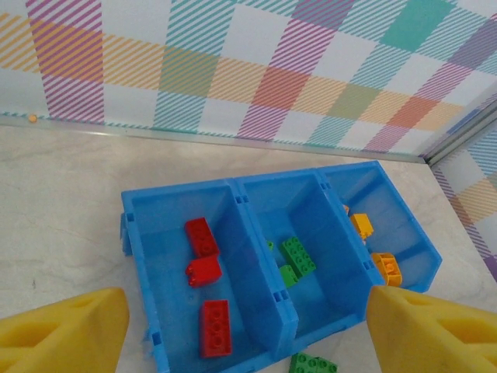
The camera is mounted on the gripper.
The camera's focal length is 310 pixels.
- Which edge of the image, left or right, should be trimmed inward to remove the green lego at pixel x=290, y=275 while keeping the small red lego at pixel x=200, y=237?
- right
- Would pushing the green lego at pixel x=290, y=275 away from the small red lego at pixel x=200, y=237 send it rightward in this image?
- yes
